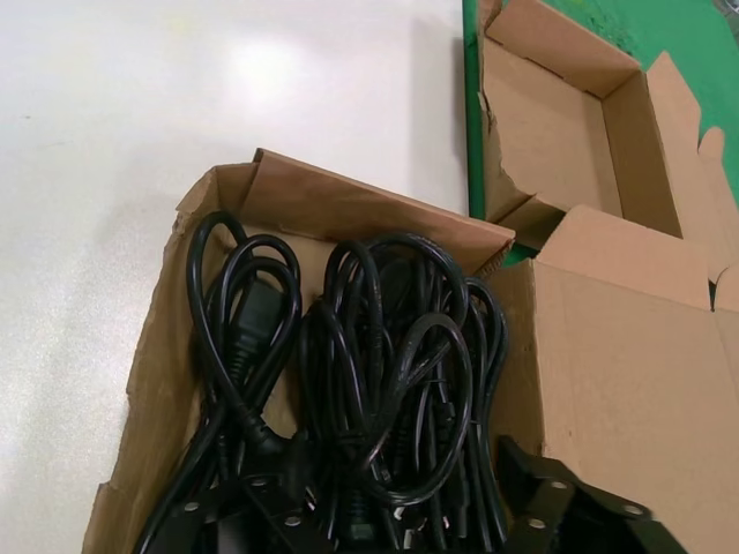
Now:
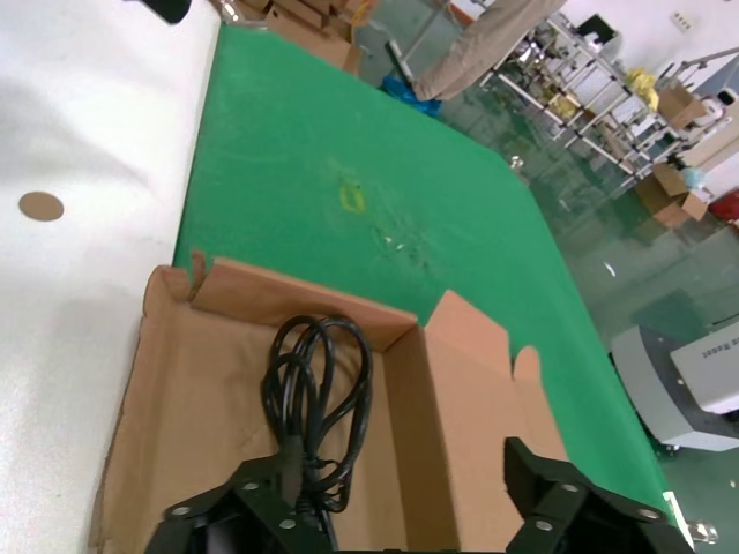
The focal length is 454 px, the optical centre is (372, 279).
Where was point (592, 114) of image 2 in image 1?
out of view
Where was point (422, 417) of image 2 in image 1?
[640, 131]
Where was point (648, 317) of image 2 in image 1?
out of view
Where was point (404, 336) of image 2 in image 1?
[626, 82]
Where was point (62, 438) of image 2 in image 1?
[430, 89]
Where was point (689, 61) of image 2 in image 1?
out of view
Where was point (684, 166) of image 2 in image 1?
out of view
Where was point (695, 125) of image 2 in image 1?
out of view
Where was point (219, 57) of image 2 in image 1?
out of view
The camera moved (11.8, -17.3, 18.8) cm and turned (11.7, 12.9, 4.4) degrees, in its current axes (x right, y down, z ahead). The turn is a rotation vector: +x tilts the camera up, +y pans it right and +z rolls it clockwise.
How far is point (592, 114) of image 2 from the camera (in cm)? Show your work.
In image 1: out of view, so can't triangulate
Depth ~ 449.6 cm
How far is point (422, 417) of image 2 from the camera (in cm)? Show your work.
In image 1: (640, 131)
Lens distortion: small
With the camera's turn undone = (640, 131) rotated by (-11.7, -12.9, -4.4) degrees = (501, 224)
Shift in y = 224 - 417 = -193 px
Pixels from centre = 224 - 279 = -55 px
Depth = (focal length * move down - pixels from centre * move ahead) / shift = (454 * (-17.3) - (-55) * 18.8) / (-193) = (-7854.2 - (-1034)) / (-193) = -6820.2 / (-193) = 35.3 cm
